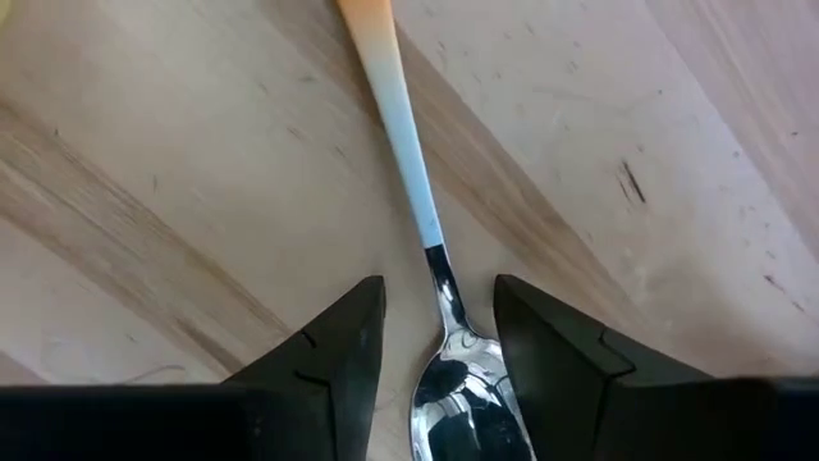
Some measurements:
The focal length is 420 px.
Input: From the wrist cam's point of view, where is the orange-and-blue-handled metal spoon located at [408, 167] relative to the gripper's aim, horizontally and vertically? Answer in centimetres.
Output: The alignment correction needed for the orange-and-blue-handled metal spoon located at [408, 167] in the gripper's frame is 1.0 centimetres left and 3.6 centimetres up.
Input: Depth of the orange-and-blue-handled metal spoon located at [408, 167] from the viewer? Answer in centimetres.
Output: Along the camera's viewing axis, the orange-and-blue-handled metal spoon located at [408, 167] is 9.6 centimetres out.
